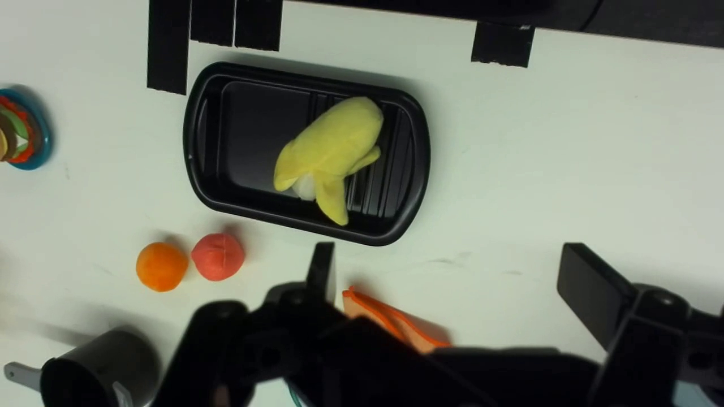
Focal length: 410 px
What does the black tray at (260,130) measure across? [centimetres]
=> 15.2 centimetres
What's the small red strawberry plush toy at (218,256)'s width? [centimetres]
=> 5.3 centimetres
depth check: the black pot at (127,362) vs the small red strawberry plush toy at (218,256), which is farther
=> The black pot
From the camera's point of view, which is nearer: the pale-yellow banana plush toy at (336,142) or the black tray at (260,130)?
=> The pale-yellow banana plush toy
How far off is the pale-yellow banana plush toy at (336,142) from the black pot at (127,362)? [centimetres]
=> 39.1 centimetres
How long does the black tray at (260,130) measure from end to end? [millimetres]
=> 256 millimetres
